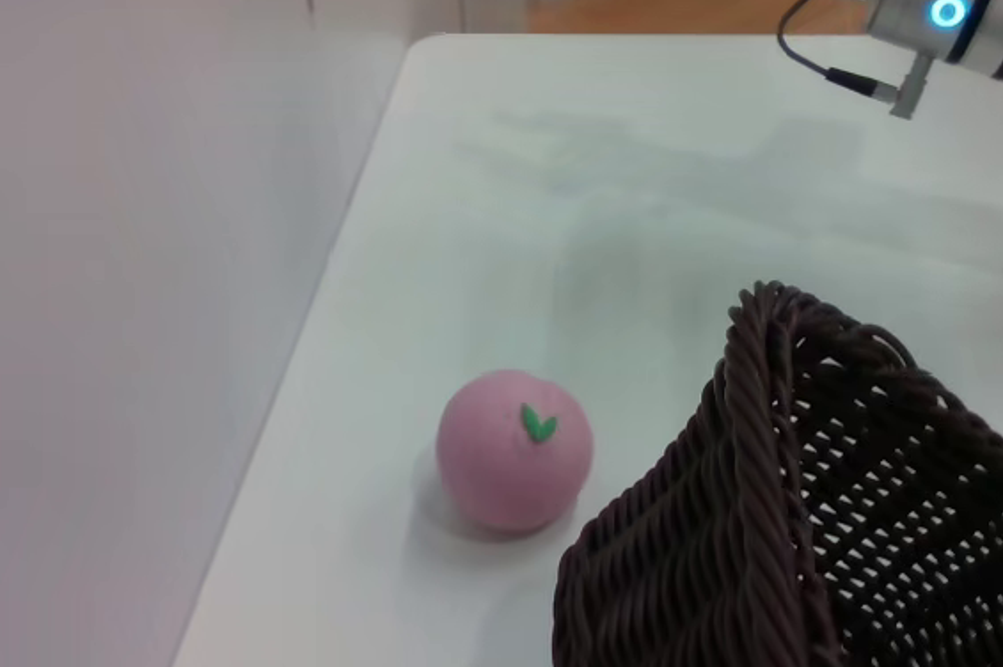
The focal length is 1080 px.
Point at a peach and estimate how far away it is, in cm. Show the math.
Position in the image: (512, 449)
Opposite edges: (493, 532), (532, 377)
Apparent size = sqrt((532 - 493)**2 + (532 - 377)**2) = 160 px
True size ~ 6.5 cm
Distance from the camera = focal length * true size / apparent size = 1080 * 6.5 / 160 = 43.9 cm
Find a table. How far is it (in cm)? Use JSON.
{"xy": [615, 187], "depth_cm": 62.7}
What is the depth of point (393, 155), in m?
0.649
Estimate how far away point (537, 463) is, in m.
0.417
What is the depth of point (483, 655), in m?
0.409
